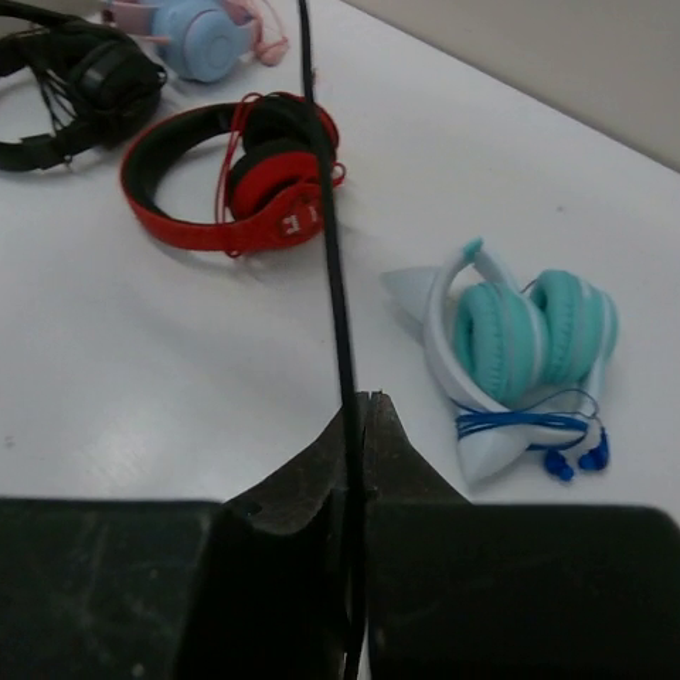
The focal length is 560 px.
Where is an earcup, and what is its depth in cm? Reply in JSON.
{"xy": [282, 163], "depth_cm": 41.9}
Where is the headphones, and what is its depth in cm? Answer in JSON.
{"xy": [269, 191], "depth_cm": 42.2}
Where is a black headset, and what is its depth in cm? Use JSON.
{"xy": [97, 77], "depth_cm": 47.9}
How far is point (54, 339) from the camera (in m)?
0.41
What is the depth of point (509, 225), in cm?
52.8
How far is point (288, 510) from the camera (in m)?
0.07
